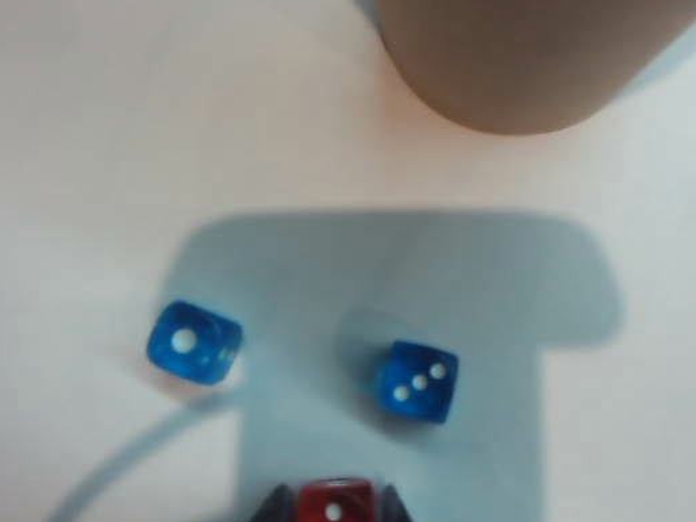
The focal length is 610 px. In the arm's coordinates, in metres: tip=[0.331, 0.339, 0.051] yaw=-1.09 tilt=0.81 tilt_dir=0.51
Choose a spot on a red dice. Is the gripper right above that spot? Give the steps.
Red dice: pixel (335, 511)
Where the gripper would land: (339, 481)
Gap right in the picture ≈ 0.000 m
Gap up in the picture ≈ -0.004 m
Picture right, in the arm's axes = (cos(yaw), sin(yaw)) = (cos(-1.09), sin(-1.09)) = (0.462, -0.887)
Picture up, in the arm's axes = (-sin(yaw), cos(yaw)) = (0.887, 0.462)
Move = gap right × picture right + gap up × picture up = 0.000 × (0.462, -0.887) + (-0.004) × (0.887, 0.462) = (-0.004, -0.002) m
Target = tip + move = (0.331, 0.339) + (-0.004, -0.002) = (0.327, 0.337) m
Length of the move = √((-0.004)² + (-0.002)²) = 0.004 m
Lined up (within 0.02 m)? 0.004 < 0.02, so yes
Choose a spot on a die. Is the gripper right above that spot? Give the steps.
Die: pixel (193, 342)
Where the gripper would land: (339, 481)
Gap right in the picture ≈ -0.024 m
Gap up in the picture ≈ 0.021 m
Picture right, in the arm's axes = (cos(yaw), sin(yaw)) = (cos(-1.09), sin(-1.09)) = (0.462, -0.887)
Picture up, in the arm's axes = (-sin(yaw), cos(yaw)) = (0.887, 0.462)
Move = gap right × picture right + gap up × picture up = -0.024 × (0.462, -0.887) + 0.021 × (0.887, 0.462) = (0.008, 0.031) m
Target = tip + move = (0.331, 0.339) + (0.008, 0.031) = (0.339, 0.370) m
Length of the move = √(0.008² + 0.031²) = 0.032 m
Lined up (within 0.02 m)? 0.032 ≥ 0.02, so no
